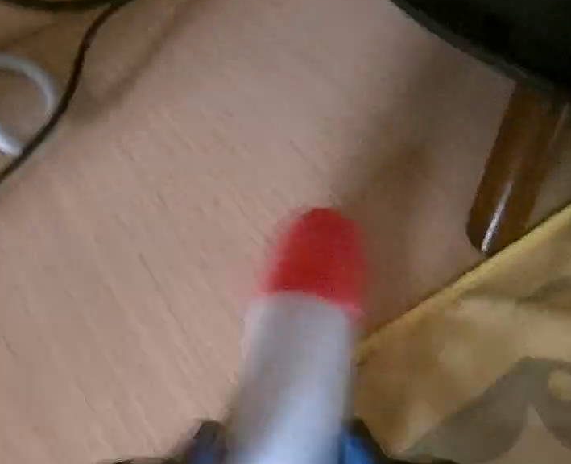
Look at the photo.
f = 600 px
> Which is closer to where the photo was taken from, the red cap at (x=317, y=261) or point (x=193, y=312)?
red cap at (x=317, y=261)
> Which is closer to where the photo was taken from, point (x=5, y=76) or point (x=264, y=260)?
point (x=264, y=260)
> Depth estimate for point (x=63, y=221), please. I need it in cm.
21.0
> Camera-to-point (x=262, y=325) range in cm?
14.6
